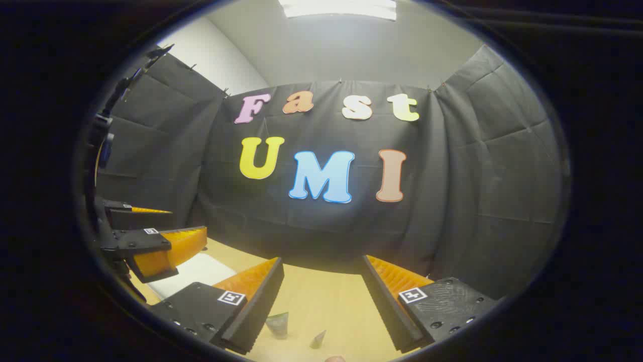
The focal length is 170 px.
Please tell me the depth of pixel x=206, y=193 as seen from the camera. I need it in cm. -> 95.2 cm
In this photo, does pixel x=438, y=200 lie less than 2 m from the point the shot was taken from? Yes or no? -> yes
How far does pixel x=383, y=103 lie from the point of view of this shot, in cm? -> 86.8 cm
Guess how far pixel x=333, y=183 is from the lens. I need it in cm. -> 83.3 cm
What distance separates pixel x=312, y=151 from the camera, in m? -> 0.896 m
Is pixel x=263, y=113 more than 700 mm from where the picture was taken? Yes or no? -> yes
